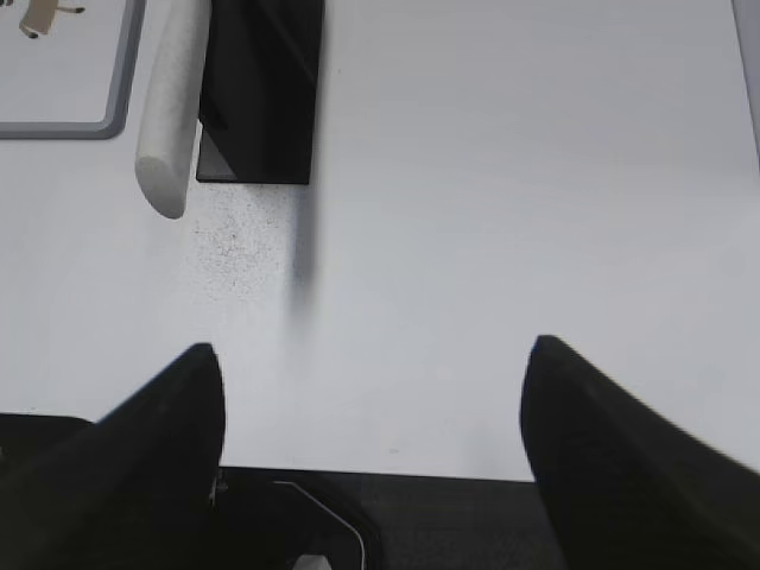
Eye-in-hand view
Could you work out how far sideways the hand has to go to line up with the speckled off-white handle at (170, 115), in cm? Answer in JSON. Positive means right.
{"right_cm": -8.4}
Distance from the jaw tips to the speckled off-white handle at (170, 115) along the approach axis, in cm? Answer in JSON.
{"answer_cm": 15.5}
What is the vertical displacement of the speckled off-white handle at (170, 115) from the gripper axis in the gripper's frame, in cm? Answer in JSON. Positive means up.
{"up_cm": 2.7}
